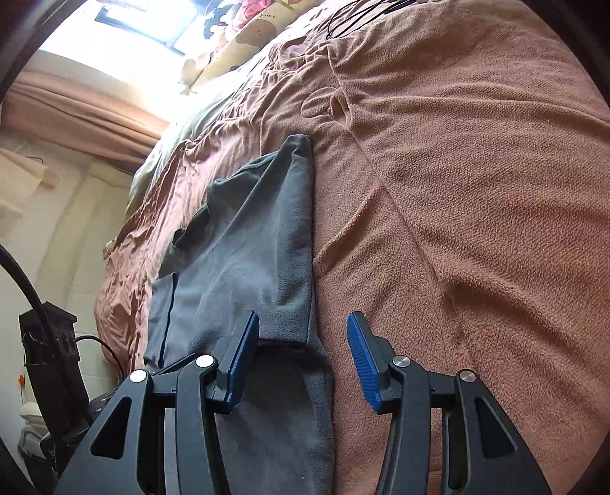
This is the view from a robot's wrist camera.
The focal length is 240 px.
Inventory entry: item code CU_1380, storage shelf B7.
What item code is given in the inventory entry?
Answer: The item code is CU_1380.
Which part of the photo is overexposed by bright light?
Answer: The area near the top left, around the window, is overexposed.
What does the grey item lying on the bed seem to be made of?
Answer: It seems to be made of soft fabric.
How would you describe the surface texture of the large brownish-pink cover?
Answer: Fuzzy and wrinkled
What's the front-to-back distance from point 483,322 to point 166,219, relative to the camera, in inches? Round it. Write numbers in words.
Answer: Twenty-one inches.
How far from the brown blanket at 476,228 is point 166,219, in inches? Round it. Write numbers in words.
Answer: Twenty-nine inches.
